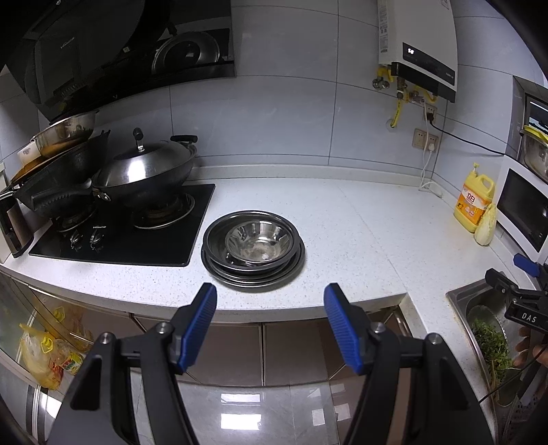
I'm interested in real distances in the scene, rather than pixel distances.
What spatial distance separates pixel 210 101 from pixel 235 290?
0.64 m

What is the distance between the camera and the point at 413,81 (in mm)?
461

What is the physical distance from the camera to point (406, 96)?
21.79 inches

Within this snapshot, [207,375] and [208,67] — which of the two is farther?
[207,375]

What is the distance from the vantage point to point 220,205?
0.61 metres

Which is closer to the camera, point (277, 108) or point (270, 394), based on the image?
point (277, 108)

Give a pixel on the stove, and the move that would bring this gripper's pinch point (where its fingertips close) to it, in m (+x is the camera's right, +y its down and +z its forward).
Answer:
(116,236), offset (-0.432, -0.017, 0.342)

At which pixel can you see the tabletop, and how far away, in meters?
[343,240], 0.492 meters

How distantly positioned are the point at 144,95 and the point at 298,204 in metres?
0.71

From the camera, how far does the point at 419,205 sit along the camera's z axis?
67.6 centimetres

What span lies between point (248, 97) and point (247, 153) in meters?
0.22

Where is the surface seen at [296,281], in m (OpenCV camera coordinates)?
(0.047, 0.097, 0.388)

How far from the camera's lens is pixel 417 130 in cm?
69.5

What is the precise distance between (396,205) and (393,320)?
437mm

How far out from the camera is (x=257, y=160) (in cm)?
77.4

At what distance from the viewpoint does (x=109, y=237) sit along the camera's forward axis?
468 mm

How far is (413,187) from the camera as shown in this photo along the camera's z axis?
0.84 m

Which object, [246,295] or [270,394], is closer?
[246,295]

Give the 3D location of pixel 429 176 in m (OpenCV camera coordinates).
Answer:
(0.813, -0.278, 0.831)
